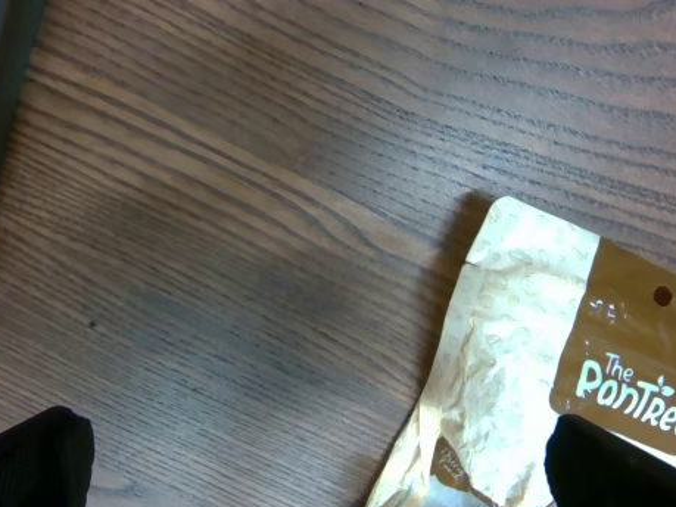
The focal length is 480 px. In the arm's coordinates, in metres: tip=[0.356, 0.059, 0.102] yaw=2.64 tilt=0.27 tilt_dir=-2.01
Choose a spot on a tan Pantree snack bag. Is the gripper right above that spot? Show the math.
Tan Pantree snack bag: pixel (585, 333)
Going straight down, the gripper lands at: (316, 297)
Offset right in the image ≈ 0.099 m
Offset up in the image ≈ -0.004 m
Image right, in the arm's axes = (cos(yaw), sin(yaw)) = (cos(2.64), sin(2.64)) = (-0.877, 0.481)
Image up, in the arm's axes = (-sin(yaw), cos(yaw)) = (-0.481, -0.877)
Move = offset right × image right + offset up × image up = 0.099 × (-0.877, 0.481) + (-0.004) × (-0.481, -0.877) = (-0.085, 0.051) m
Goal = tip + move = (0.356, 0.059) + (-0.085, 0.051) = (0.271, 0.110) m
Distance to move = √((-0.085)² + 0.051²) = 0.099 m
Lined up (within 0.02 m)? 0.099 ≥ 0.02, so no
